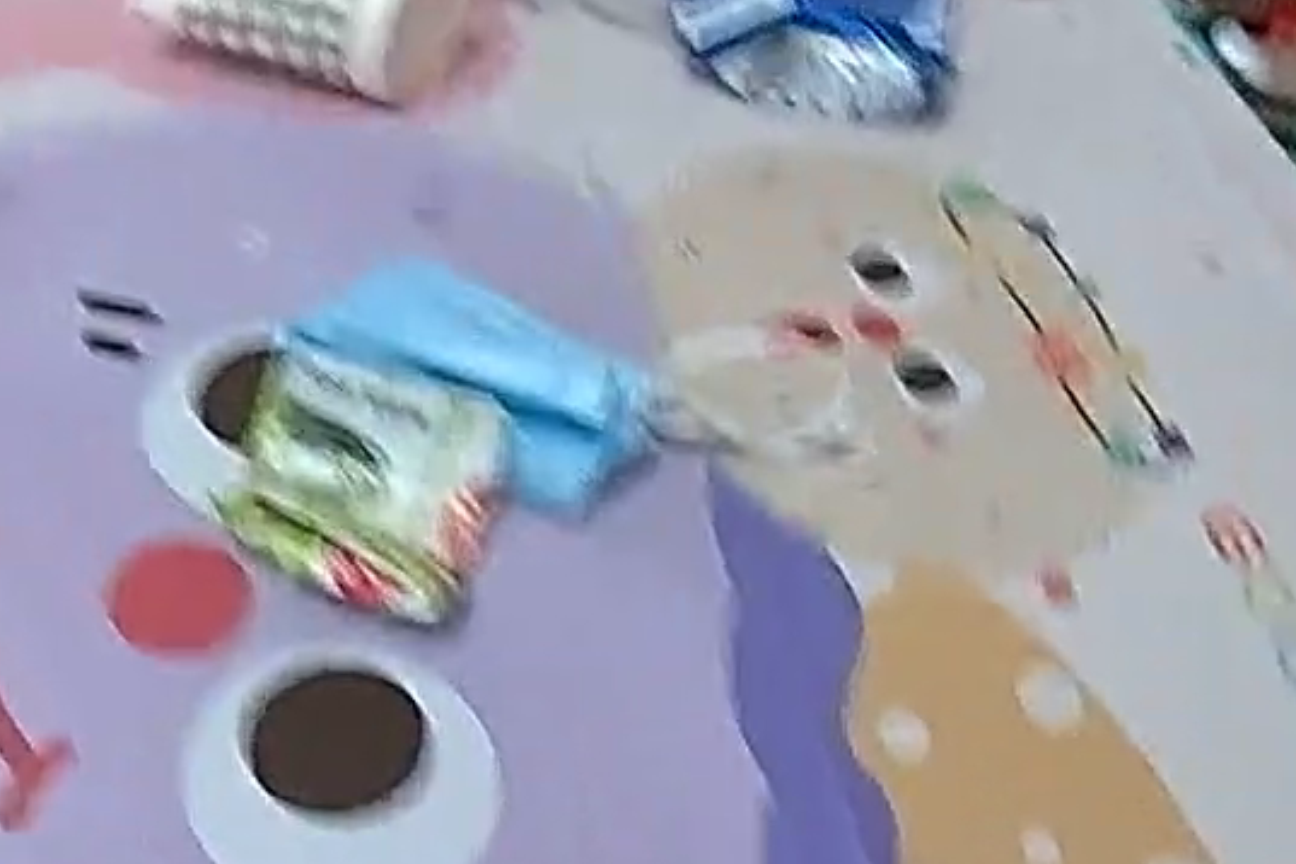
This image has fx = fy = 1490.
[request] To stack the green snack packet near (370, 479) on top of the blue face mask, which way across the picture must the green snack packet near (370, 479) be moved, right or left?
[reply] Right
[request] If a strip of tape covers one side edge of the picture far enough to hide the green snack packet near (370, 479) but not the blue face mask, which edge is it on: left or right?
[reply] Left
